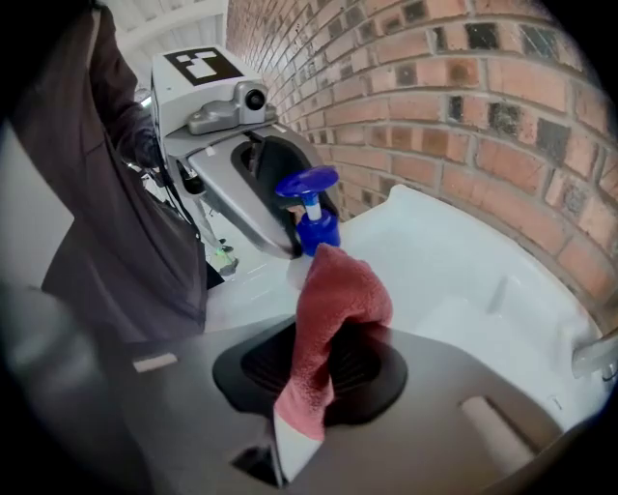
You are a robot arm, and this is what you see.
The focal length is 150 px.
Do you have the cloth in sight? Return a boolean.
True

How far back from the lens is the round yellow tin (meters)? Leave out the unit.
No round yellow tin in view

How far back from the lens is the spot at (412, 209) (meters)? Leave out the unit.
0.268

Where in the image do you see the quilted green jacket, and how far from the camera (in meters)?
Quilted green jacket not found

